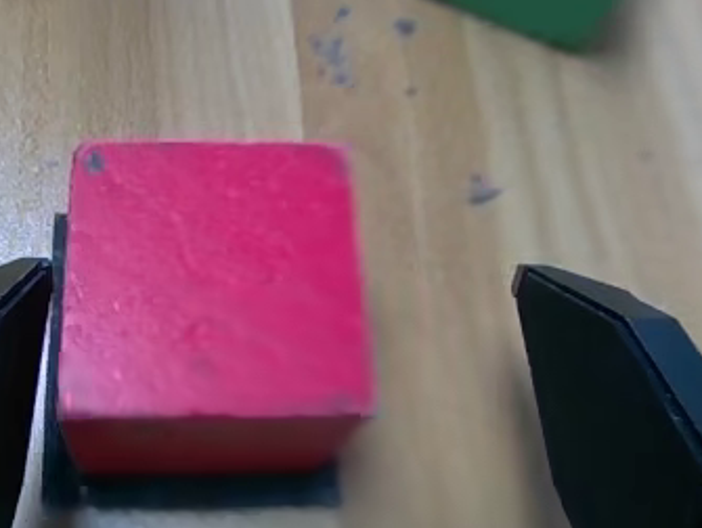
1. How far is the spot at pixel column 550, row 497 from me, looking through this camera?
Somewhere near 149 millimeters.
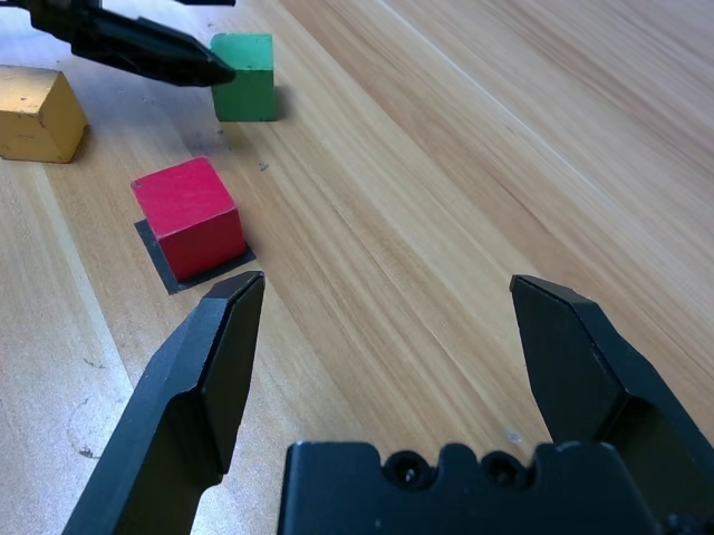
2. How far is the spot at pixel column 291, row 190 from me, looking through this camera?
Somewhere near 272 millimeters.
